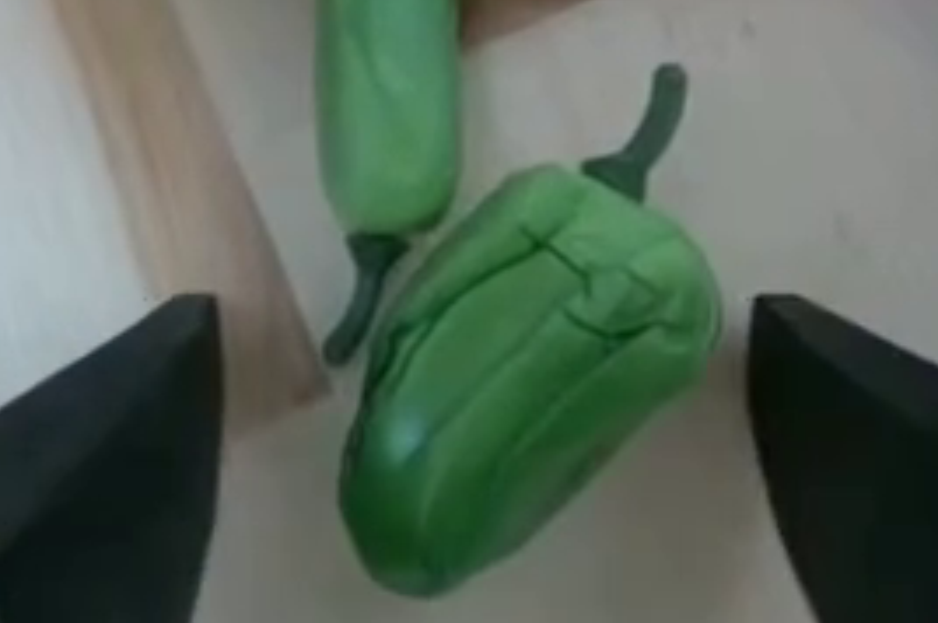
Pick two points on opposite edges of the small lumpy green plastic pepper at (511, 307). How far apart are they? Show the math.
True size ≈ 2.3 cm
Edge pixels: (441, 233), (631, 434)
Size in the image = √((631 - 441)² + (434 - 233)²) = 277 px
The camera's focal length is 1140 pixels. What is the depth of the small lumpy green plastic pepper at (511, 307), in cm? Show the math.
Distance = focal length · true size / size in the image = 1140 · 2.3 / 277 = 9.5 cm
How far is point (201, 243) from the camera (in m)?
0.12
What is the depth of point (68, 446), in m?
0.07
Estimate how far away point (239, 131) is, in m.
0.12
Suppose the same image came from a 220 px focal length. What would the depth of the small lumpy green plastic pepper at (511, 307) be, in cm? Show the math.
Distance = focal length · true size / size in the image = 220 · 2.3 / 277 = 1.8 cm
